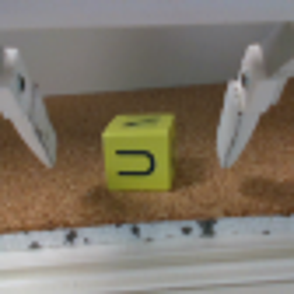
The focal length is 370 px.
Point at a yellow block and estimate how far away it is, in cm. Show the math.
Pixel: (138, 152)
Edges: (106, 152), (173, 152)
Apparent size = 173 - 106 = 67 px
True size ~ 3.5 cm
Depth = focal length * true size / apparent size = 370 * 3.5 / 67 = 19.3 cm
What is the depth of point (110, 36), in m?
0.448
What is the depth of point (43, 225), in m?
0.174
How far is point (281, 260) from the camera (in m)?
0.158
